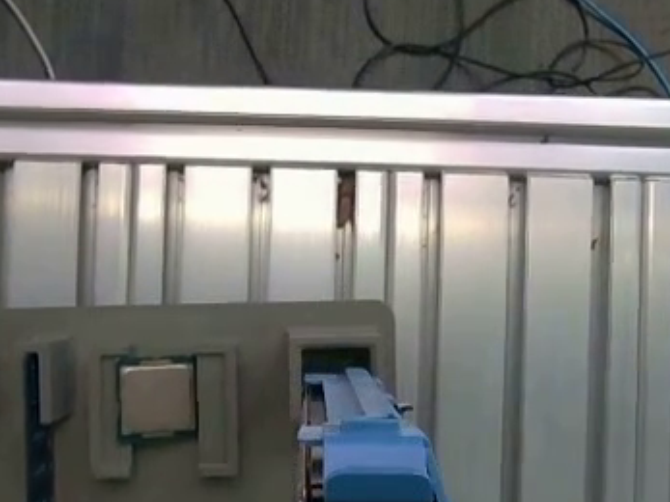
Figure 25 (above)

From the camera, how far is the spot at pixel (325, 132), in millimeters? About 364 mm
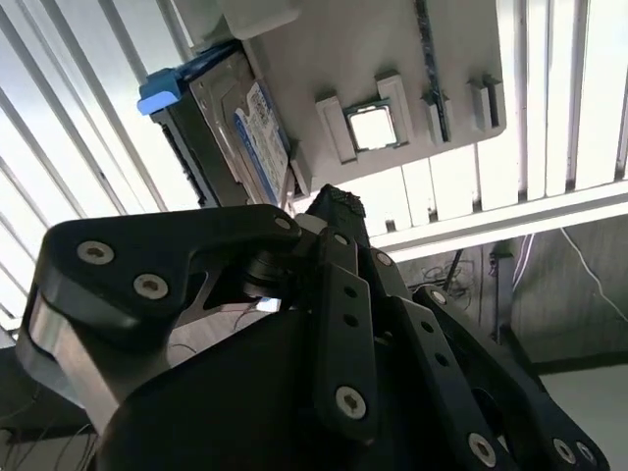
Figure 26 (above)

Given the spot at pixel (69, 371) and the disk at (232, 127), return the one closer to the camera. The spot at pixel (69, 371)
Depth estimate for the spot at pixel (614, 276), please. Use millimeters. About 1432 mm
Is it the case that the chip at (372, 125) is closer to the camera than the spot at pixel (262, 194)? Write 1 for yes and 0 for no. 0
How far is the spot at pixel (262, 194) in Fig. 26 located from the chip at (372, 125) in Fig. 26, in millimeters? About 136 mm
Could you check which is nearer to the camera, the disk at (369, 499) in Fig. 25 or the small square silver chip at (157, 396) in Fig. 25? The disk
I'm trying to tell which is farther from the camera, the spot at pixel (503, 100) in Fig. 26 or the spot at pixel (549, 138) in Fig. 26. The spot at pixel (549, 138) in Fig. 26
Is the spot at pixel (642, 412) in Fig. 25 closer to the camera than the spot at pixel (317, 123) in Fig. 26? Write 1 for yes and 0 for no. 0
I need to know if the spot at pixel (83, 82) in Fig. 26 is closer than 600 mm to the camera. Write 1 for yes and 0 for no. 1
